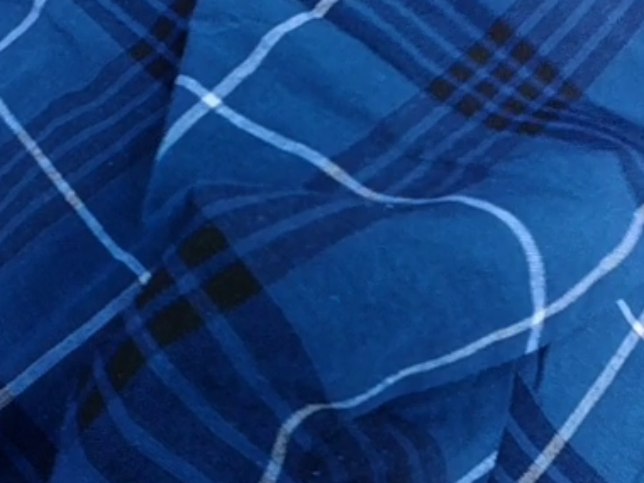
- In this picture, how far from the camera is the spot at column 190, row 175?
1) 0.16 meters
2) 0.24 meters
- 1) 0.16 meters
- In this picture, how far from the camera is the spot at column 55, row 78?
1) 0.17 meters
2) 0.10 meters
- 1) 0.17 meters
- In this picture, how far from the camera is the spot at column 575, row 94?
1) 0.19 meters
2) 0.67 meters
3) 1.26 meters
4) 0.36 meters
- 1) 0.19 meters
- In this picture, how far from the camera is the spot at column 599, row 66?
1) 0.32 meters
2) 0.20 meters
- 2) 0.20 meters
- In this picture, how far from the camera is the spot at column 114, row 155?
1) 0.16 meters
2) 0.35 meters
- 1) 0.16 meters
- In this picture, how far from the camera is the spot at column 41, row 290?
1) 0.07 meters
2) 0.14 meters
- 2) 0.14 meters
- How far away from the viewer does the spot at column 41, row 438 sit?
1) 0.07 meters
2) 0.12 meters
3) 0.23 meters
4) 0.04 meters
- 2) 0.12 meters
